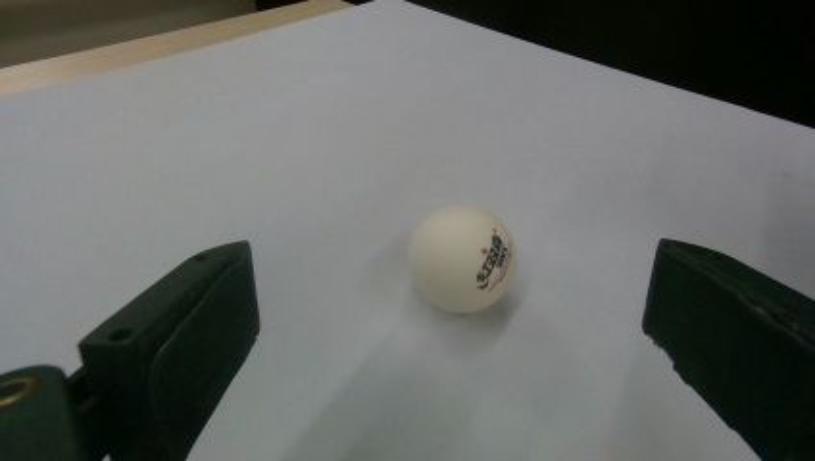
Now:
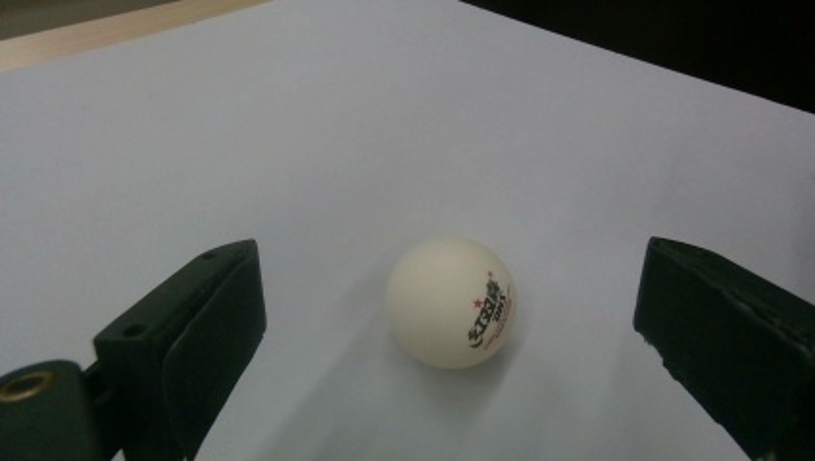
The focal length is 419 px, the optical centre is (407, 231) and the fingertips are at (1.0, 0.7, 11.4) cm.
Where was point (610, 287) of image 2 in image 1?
[603, 261]
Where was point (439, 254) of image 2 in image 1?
[451, 215]
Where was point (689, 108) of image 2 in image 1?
[676, 116]
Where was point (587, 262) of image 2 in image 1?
[582, 240]
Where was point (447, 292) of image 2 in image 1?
[457, 244]
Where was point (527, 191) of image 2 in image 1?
[528, 181]
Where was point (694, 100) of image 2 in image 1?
[681, 109]
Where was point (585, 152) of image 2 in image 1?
[580, 152]
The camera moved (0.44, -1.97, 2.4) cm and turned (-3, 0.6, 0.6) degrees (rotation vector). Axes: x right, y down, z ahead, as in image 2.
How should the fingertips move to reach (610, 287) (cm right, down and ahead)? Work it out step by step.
Match in image 1: (603, 261)
Lens distortion: small
Corrected for the turn = (603, 261) rotated by (3, -0.6, -0.6) degrees = (597, 237)
Shift in y = 237 - 287 = -50 px
Pixels from centre = 237 - 231 = 6 px
Depth = (focal length × move down - pixels from centre × move ahead) / shift = (419 × (-1.97) - 6 × 2.4) / (-50) = (-825.43 - 14.4) / (-50) = -839.83 / (-50) = 16.8 cm
Right of the camera = (x - centre x) × depth / focal length = (610 - 407) × 16.8 / 419 = 8.1 cm
Down from the camera = (y - centre y) × depth / focal length = (287 - 231) × 16.8 / 419 = 2.2 cm
From the fingertips = (right, down, depth) - fingertips = (8.1, 2.2, 16.8) - (1.0, 0.7, 11.4) = (7.1, 1.5, 5.4) cm
Would closing now pinch that exact spot? no
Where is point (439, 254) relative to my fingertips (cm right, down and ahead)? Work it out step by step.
Match in image 1: (451, 215)
Lens distortion: small
Corrected for the turn = (451, 215) rotated by (3, -0.6, -0.6) degrees = (446, 193)
Shift in y = 193 - 254 = -61 px
Pixels from centre = 193 - 231 = -38 px
Depth = (focal length × move down - pixels from centre × move ahead) / shift = (419 × (-1.97) - (-38) × 2.4) / (-61) = (-825.43 - (-91.2)) / (-61) = -734.23 / (-61) = 12.0 cm
Right of the camera = (x - centre x) × depth / focal length = (439 - 407) × 12.0 / 419 = 0.9 cm
Down from the camera = (y - centre y) × depth / focal length = (254 - 231) × 12.0 / 419 = 0.7 cm
From the fingertips = (right, down, depth) - fingertips = (0.9, 0.7, 12.0) - (1.0, 0.7, 11.4) = (-0.1, 0.0, 0.6) cm
Would closing now pinch that exact spot? maybe
